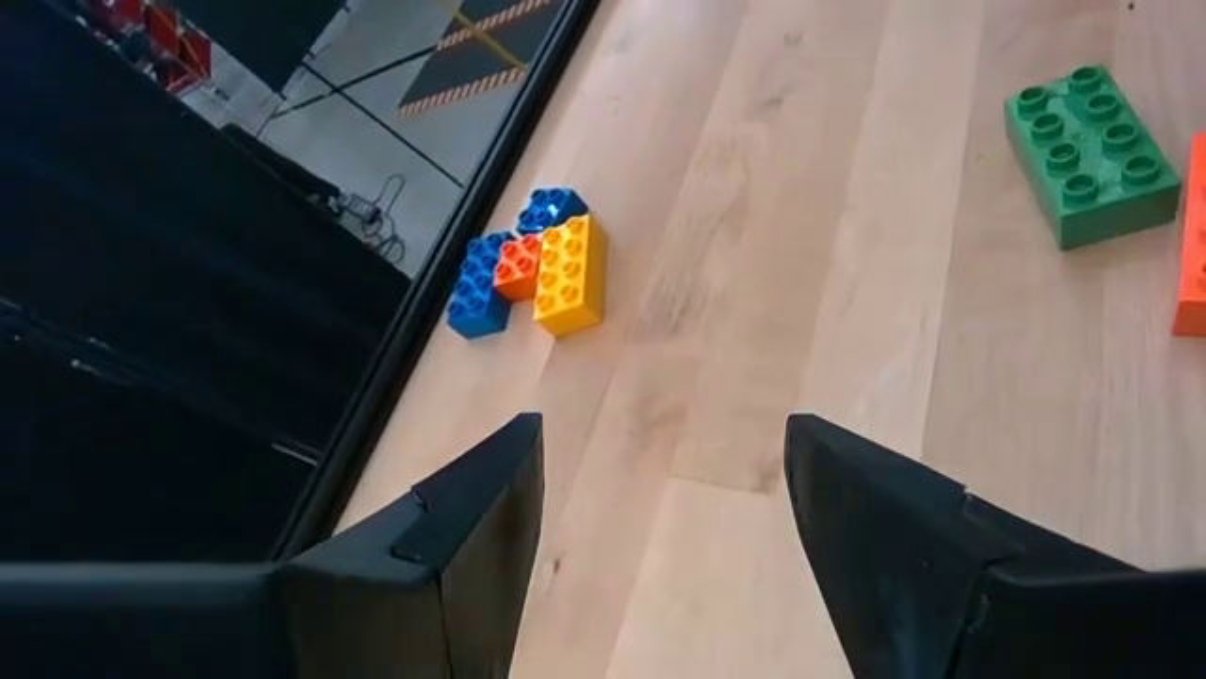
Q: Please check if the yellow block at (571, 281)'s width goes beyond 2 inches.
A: no
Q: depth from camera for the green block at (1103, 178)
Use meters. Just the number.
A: 0.200
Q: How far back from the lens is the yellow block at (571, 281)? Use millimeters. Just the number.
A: 321
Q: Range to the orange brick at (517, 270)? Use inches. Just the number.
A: 13.9
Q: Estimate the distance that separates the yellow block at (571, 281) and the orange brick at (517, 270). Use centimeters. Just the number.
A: 4.8
